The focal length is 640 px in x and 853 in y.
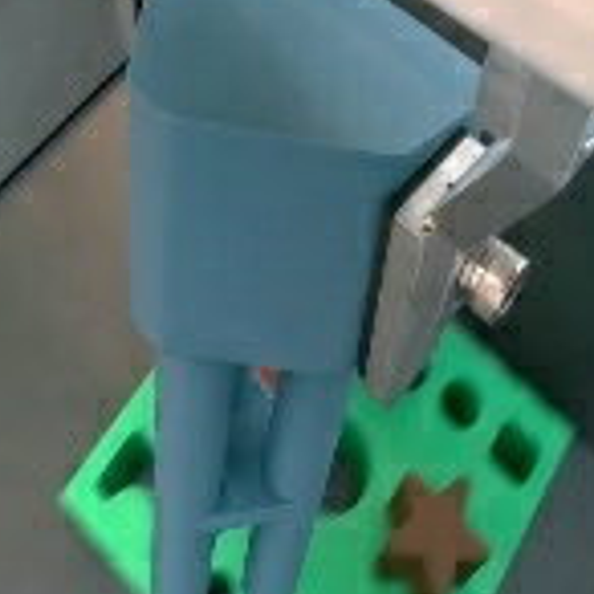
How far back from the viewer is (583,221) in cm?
40.1

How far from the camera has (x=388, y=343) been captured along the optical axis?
0.128 m

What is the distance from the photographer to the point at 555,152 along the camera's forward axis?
0.316 feet

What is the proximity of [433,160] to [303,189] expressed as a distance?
2.4cm

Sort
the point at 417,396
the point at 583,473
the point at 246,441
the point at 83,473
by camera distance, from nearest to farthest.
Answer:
1. the point at 246,441
2. the point at 83,473
3. the point at 417,396
4. the point at 583,473

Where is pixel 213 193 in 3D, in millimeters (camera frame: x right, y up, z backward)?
(-15, 14, -115)

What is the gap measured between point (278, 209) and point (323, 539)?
0.943 ft

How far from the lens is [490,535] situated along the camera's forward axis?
0.384m

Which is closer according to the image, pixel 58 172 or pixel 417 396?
pixel 417 396

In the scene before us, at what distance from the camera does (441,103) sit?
12.3cm

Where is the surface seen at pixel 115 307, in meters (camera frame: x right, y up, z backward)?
(-0.141, -0.006, -0.485)

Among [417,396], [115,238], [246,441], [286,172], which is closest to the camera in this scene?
[286,172]

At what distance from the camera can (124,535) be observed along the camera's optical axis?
0.371m

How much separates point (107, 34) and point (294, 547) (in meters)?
0.469

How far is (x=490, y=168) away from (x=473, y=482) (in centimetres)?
32.0

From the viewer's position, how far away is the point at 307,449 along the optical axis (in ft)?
0.552

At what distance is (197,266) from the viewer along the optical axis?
12.3 cm

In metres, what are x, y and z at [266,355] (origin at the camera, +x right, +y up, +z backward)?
(-0.007, -0.010, -0.138)

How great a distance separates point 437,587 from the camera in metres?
0.322

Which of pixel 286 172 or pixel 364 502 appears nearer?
pixel 286 172

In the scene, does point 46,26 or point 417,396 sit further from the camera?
point 46,26

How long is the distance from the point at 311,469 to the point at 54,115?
0.450 m

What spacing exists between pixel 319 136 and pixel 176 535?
0.330 feet
